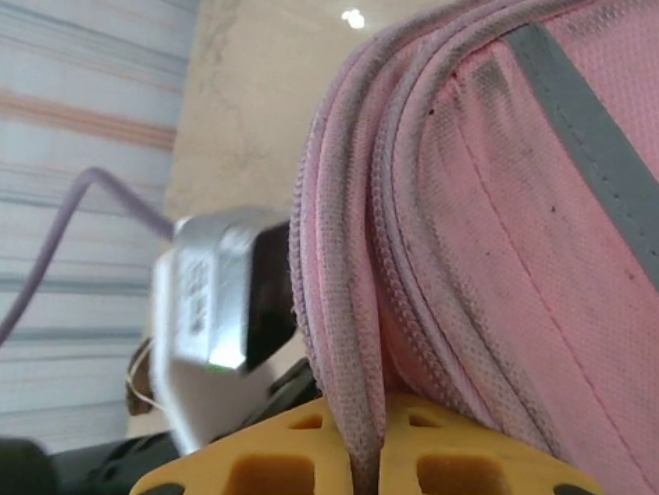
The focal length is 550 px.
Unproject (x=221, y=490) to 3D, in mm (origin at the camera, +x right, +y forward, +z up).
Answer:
(-12, 65, -28)

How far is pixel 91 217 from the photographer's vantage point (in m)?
0.773

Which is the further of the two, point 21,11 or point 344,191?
point 21,11

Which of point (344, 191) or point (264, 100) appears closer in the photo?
point (344, 191)

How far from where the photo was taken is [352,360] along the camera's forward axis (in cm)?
7.7

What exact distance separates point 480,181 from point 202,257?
8.3 centimetres

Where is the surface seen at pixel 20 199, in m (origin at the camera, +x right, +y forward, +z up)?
(-0.392, 0.717, 0.062)

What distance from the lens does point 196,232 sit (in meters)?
0.157

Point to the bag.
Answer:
[592,171]

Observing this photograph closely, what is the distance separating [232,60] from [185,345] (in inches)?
22.10

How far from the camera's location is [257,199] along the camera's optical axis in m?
0.584

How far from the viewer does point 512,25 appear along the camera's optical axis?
0.121 meters

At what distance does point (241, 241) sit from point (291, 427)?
0.258 ft

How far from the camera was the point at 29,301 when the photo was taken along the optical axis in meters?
0.751

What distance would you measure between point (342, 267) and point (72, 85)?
0.755 m

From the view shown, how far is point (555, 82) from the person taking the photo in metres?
0.124

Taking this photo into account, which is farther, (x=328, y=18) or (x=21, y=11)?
(x=21, y=11)

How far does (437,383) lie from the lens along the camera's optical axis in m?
0.086
